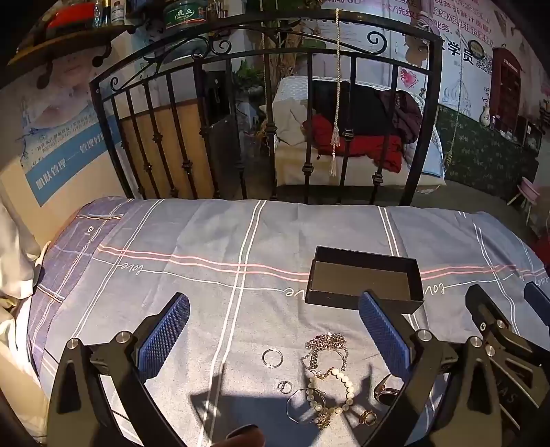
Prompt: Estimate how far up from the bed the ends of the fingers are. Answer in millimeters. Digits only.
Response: 191

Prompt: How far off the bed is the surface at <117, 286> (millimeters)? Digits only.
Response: 0

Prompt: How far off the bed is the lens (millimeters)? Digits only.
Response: 306

